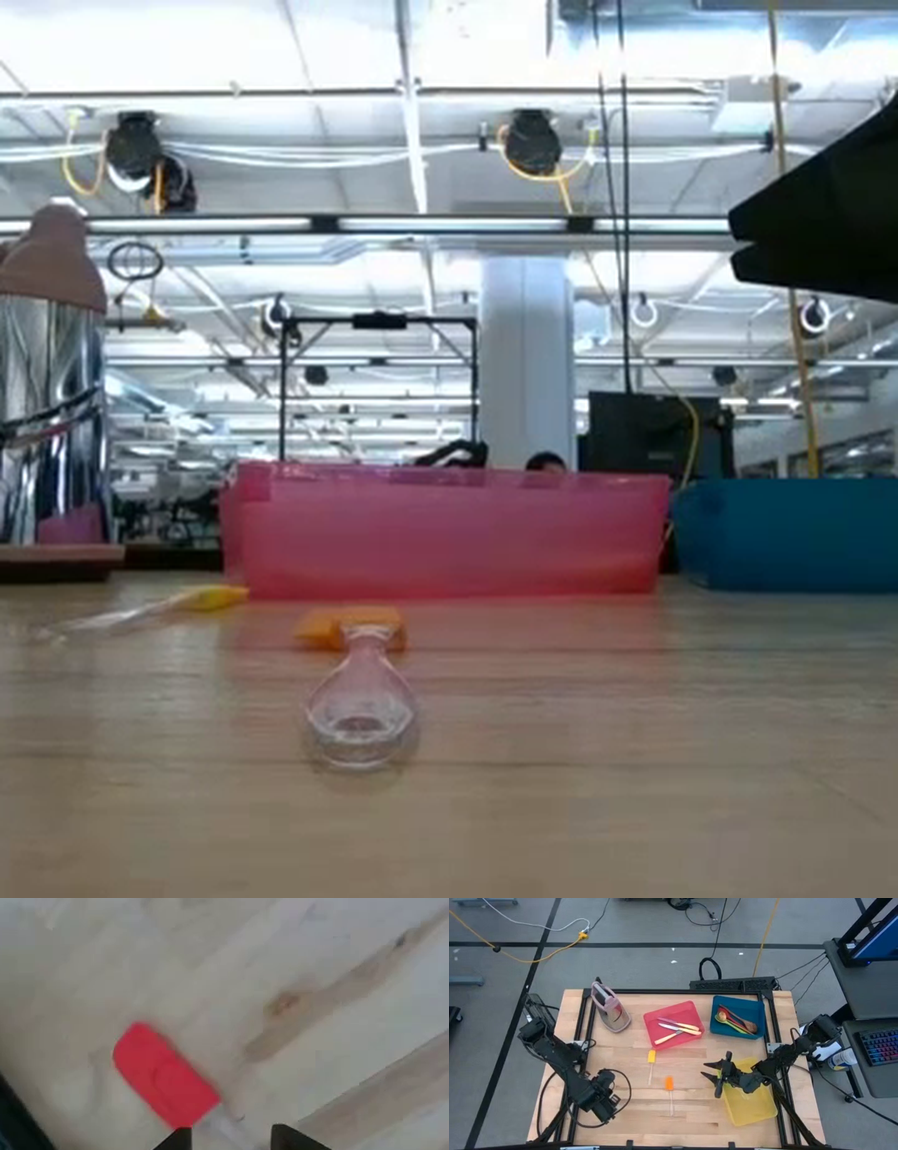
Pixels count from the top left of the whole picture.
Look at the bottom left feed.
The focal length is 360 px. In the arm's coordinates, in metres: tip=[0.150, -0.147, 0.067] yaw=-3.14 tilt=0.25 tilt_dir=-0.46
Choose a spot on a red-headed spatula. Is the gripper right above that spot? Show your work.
Red-headed spatula: at (165, 1080)
Spot straight below the gripper: (252, 1072)
Error right in the image ~ -0.050 m
Error up in the image ~ -0.008 m
Image right, in the arm's axes = (cos(yaw), sin(yaw)) = (cos(-3.14), sin(-3.14)) = (-1.000, -0.002)
Image up, in the arm's axes = (-sin(yaw), cos(yaw)) = (0.002, -1.000)
Move = error right * image right + error up * image up = -0.050 * (-1.000, -0.002) + (-0.008) * (0.002, -1.000) = (0.050, 0.008) m
Goal = tip + move = (0.150, -0.147) + (0.050, 0.008) = (0.200, -0.139) m
Distance to move = sqrt(0.050**2 + 0.008**2) = 0.051 m
Lined up (within 0.02 m)? 0.051 >= 0.02, so no
